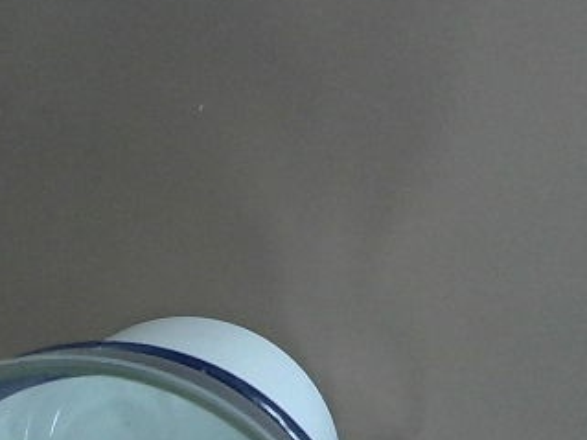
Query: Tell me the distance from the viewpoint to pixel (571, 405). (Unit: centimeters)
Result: 27.1 cm
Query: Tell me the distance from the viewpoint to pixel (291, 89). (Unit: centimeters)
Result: 27.3 cm
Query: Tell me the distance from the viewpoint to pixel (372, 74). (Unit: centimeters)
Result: 27.2 cm
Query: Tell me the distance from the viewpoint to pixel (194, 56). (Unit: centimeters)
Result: 27.5 cm
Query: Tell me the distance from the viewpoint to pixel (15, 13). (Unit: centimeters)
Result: 27.8 cm
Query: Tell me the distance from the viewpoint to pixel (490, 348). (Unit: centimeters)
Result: 27.2 cm
